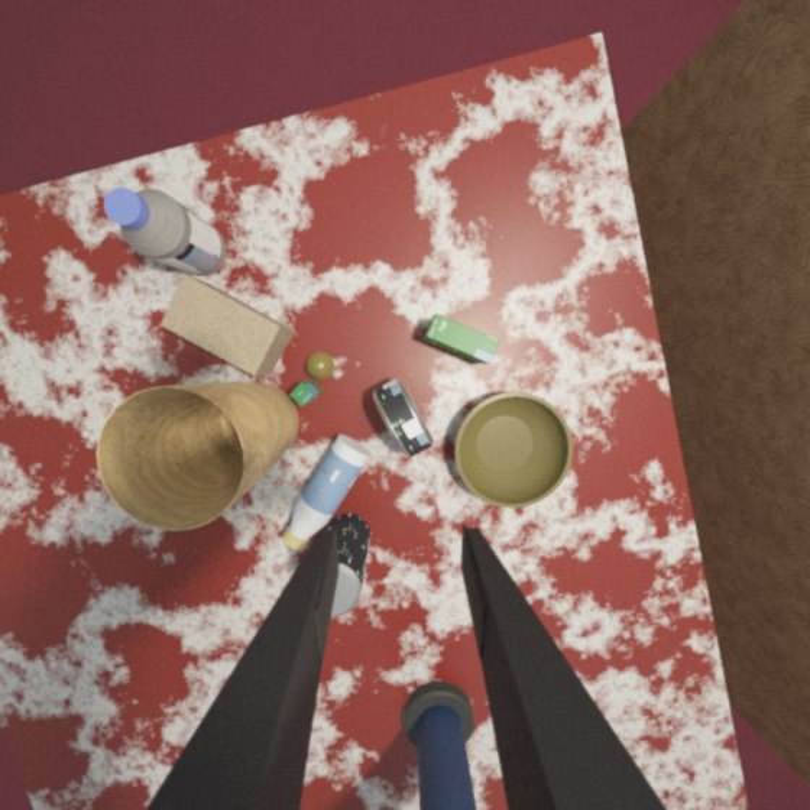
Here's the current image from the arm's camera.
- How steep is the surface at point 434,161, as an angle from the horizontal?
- roughly 0 deg
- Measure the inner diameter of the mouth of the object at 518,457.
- roughly 12 cm
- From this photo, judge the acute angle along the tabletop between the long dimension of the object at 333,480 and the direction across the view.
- roughly 57 deg
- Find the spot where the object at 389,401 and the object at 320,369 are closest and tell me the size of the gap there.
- roughly 6 cm
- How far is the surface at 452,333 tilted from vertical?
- roughly 90 deg
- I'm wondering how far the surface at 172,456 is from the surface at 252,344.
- roughly 13 cm
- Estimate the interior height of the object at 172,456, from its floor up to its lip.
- roughly 19 cm
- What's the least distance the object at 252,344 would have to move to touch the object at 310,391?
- roughly 4 cm
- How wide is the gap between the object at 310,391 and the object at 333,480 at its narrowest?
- roughly 5 cm
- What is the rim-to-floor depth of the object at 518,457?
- roughly 4 cm
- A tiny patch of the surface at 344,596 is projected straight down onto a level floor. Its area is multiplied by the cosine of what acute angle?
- roughly 0 deg
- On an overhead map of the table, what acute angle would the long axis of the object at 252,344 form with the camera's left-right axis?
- roughly 29 deg
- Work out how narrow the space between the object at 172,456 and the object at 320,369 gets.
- roughly 4 cm
